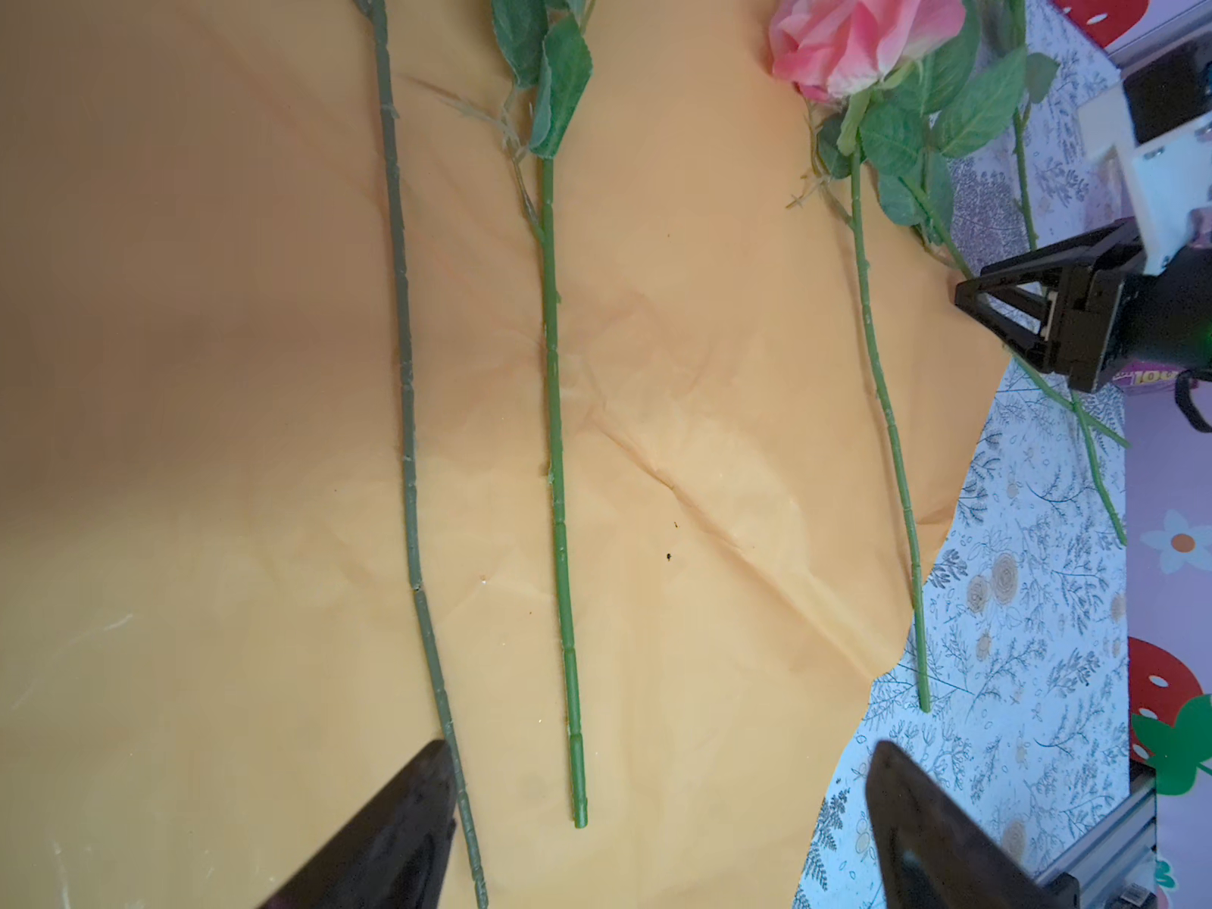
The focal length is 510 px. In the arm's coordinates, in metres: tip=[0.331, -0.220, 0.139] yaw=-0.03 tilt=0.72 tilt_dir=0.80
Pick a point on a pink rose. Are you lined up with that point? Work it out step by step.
Pink rose: at (838, 42)
Going straight down, the gripper lands at: (497, 625)
Gap right in the picture ≈ 0.161 m
Gap up in the picture ≈ 0.267 m
Picture right, in the arm's axes = (cos(yaw), sin(yaw)) = (cos(-0.03), sin(-0.03)) = (1.000, -0.030)
Picture up, in the arm's axes = (-sin(yaw), cos(yaw)) = (0.030, 1.000)
Move = gap right × picture right + gap up × picture up = 0.161 × (1.000, -0.030) + 0.267 × (0.030, 1.000) = (0.169, 0.262) m
Goal = tip + move = (0.331, -0.220) + (0.169, 0.262) = (0.500, 0.042) m
Distance to move = √(0.169² + 0.262²) = 0.312 m
Lined up (within 0.02 m)? 0.312 ≥ 0.02, so no
